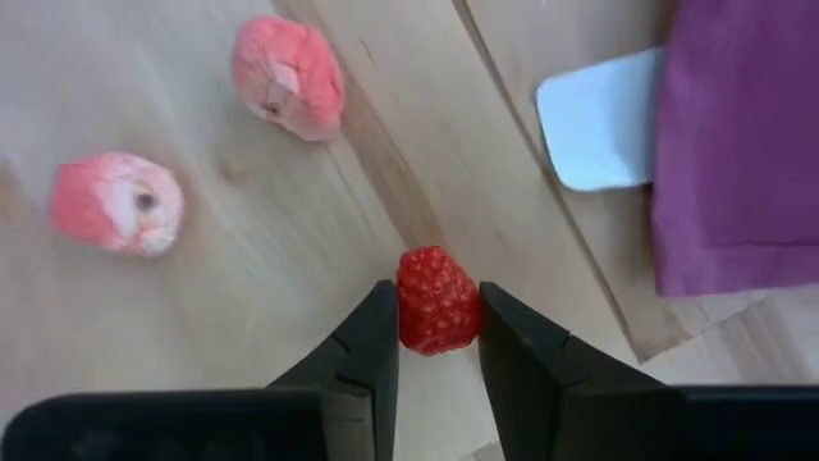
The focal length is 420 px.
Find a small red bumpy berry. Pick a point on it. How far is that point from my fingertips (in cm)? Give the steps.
Where the fingertips would meet: pixel (450, 299), depth: about 10.9 cm
Small red bumpy berry: pixel (439, 307), depth: about 9.9 cm
Ahead = object depth - fingertip depth = 9.9 - 10.9 = -1.0 cm
Right of the fingertips: about -0.3 cm
Down from the fingertips: about 0.0 cm
Distance = sqrt(ahead^2 + right^2 + down^2) = sqrt((-1.0)^2 + (-0.3)^2 + 0.0^2) = 1.0 cm
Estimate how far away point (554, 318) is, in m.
0.121
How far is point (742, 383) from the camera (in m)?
0.122
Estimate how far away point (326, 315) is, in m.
0.121
